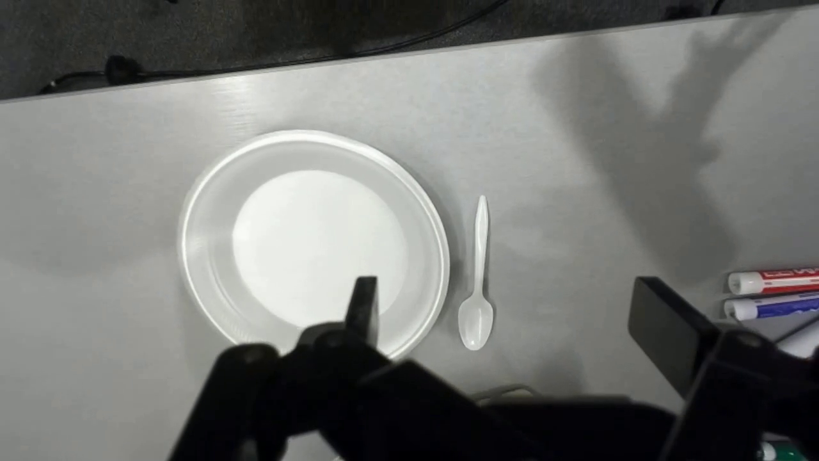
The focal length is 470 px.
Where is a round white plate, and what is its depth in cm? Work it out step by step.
Position in the image: (308, 215)
Endpoints: (179, 238), (447, 247)
Apparent size = √((447 − 179)² + (247 − 238)²) = 268 px
Actual size ≈ 22.3 cm
Depth = focal length × actual size ÷ apparent size = 470 × 22.3 ÷ 268 = 39.1 cm
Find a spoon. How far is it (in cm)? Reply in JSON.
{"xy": [476, 312], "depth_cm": 41.9}
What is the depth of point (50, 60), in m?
1.140
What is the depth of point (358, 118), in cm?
36.6
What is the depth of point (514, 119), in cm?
35.9
